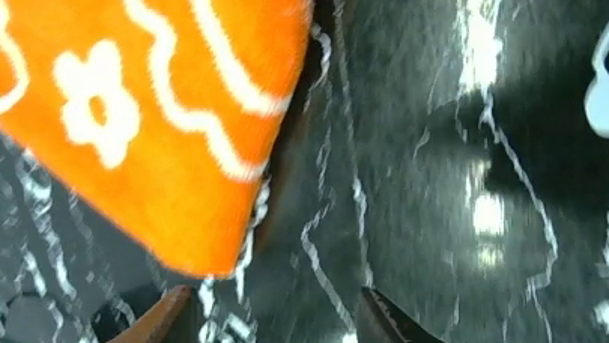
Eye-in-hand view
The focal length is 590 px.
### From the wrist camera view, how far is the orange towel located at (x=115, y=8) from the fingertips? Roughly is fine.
12 cm

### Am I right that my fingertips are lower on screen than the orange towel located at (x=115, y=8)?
yes

